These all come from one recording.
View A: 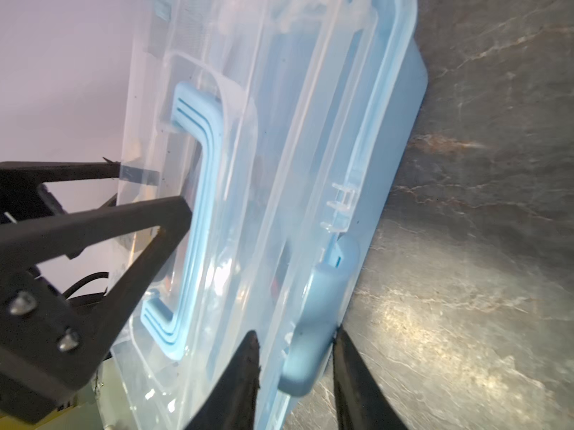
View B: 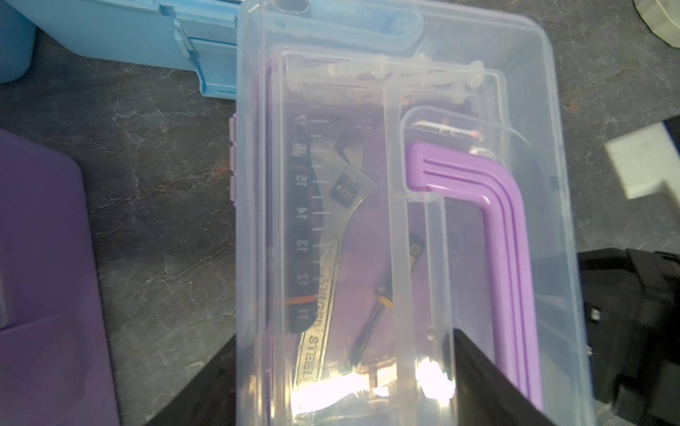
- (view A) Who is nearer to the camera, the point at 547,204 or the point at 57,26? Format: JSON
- {"answer": "point at 547,204"}
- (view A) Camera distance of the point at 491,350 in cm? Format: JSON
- {"answer_cm": 13.7}
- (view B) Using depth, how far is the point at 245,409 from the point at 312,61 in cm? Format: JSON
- {"answer_cm": 12.2}
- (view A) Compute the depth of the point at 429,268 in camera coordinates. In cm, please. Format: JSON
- {"answer_cm": 15.6}
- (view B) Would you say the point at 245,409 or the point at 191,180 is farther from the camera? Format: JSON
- {"answer": "point at 191,180"}
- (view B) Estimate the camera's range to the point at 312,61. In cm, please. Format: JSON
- {"answer_cm": 9.7}
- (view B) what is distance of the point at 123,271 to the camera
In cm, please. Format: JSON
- {"answer_cm": 17.6}
